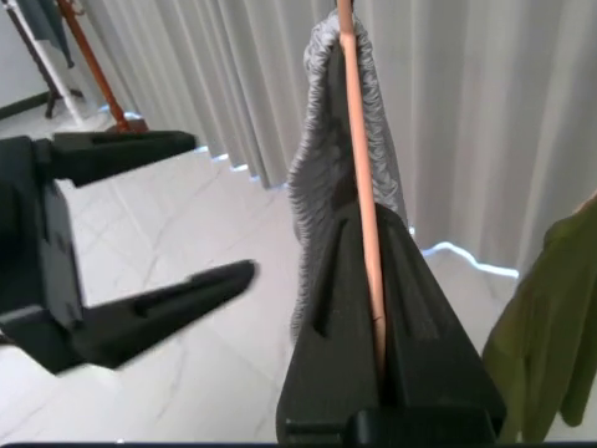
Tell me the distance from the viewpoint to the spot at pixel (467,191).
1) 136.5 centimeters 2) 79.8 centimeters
1
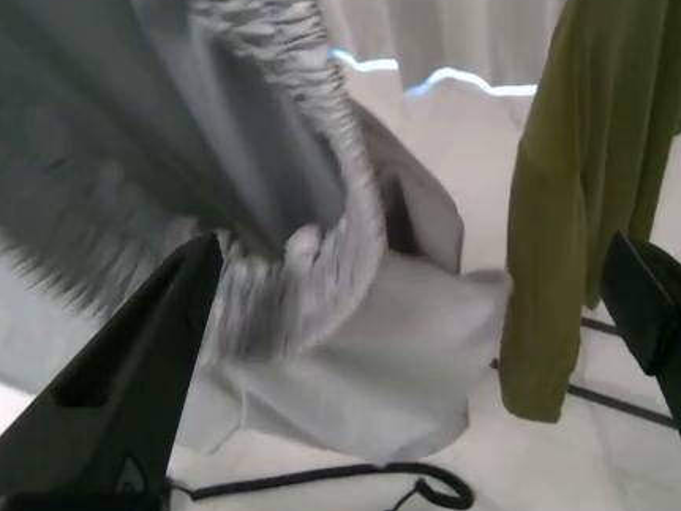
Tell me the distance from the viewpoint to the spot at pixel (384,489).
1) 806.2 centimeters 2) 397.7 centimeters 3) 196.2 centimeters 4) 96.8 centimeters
4
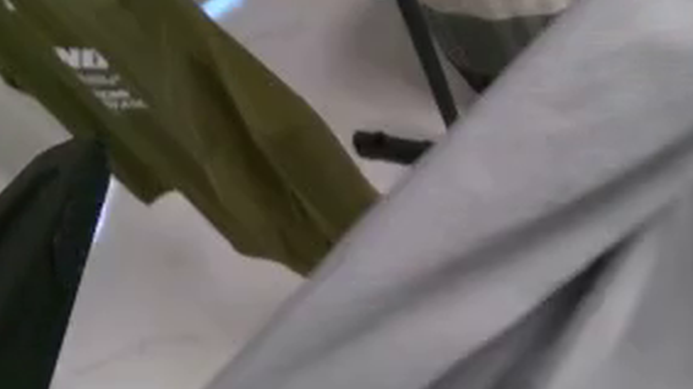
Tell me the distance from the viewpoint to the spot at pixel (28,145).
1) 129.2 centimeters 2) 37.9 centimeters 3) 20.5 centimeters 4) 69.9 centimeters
1
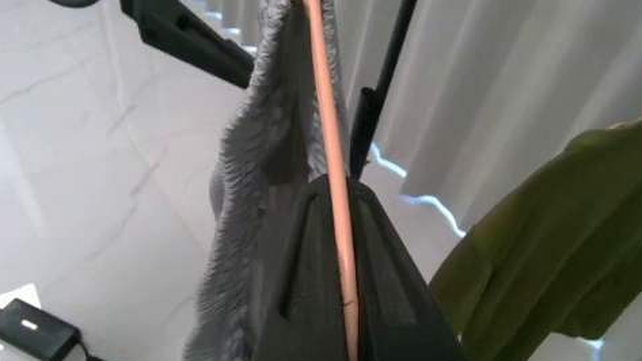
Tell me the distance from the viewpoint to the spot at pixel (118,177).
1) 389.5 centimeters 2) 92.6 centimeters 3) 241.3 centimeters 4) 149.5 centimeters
4
